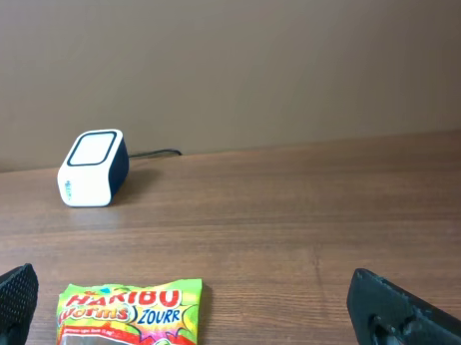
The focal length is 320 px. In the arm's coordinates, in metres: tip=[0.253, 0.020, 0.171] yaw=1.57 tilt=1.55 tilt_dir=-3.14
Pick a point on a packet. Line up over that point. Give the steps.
Packet: pixel (112, 313)
Spot straight below the gripper: below the image
Offset right in the image ≈ -0.092 m
Offset up in the image ≈ 0.123 m
Image right, in the arm's axes = (cos(yaw), sin(yaw)) = (cos(1.57), sin(1.57)) = (0.001, 1.000)
Image up, in the arm's axes = (-sin(yaw), cos(yaw)) = (-1.000, 0.001)
Move = offset right × image right + offset up × image up = -0.092 × (0.001, 1.000) + 0.123 × (-1.000, 0.001) = (-0.123, -0.092) m
Goal = tip + move = (0.253, 0.020) + (-0.123, -0.092) = (0.130, -0.072) m
Distance to move = √((-0.123)² + (-0.092)²) = 0.154 m
Lined up already (within 0.02 m)? 0.154 ≥ 0.02, so no
